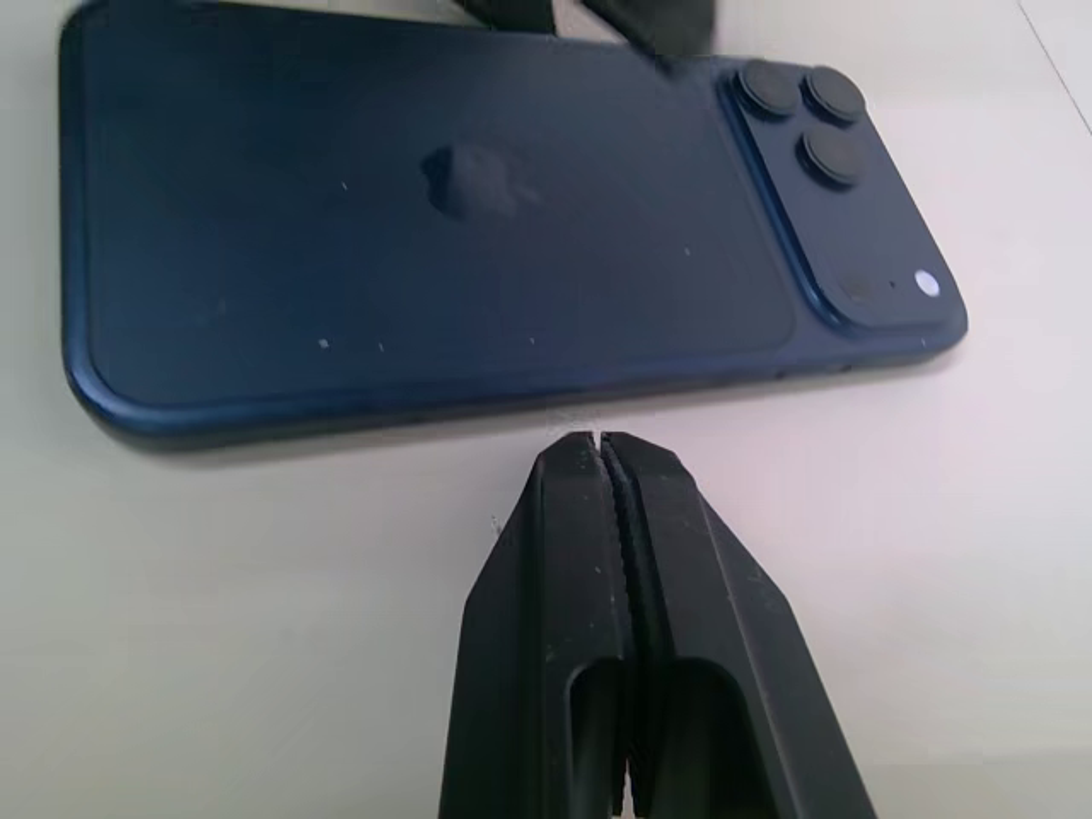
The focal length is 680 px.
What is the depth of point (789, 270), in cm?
13.4
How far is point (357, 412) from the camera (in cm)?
9.6
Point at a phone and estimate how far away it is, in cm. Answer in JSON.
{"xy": [768, 243], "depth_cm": 13.6}
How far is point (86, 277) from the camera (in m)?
0.092
